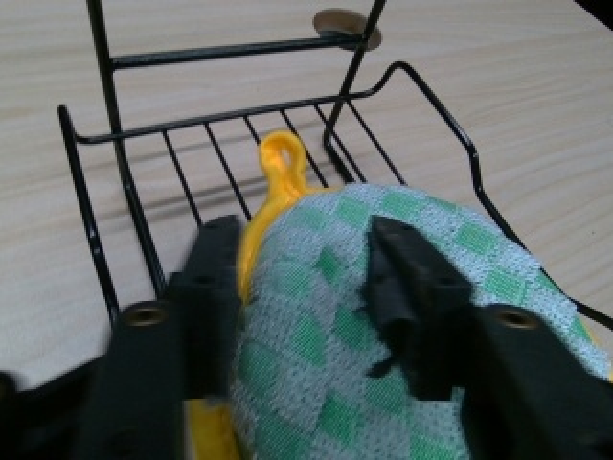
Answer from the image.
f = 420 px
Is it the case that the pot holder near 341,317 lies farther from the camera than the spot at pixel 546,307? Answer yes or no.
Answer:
No
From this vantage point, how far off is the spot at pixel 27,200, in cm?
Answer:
Maybe 16.9 cm.
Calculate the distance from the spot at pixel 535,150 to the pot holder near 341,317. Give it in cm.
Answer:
Approximately 22.8 cm.
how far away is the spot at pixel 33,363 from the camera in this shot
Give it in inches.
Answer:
Maybe 5.4 in.
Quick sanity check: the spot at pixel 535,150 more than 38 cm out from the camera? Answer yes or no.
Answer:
No
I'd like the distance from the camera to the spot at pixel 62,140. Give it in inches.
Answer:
7.5 in or so.
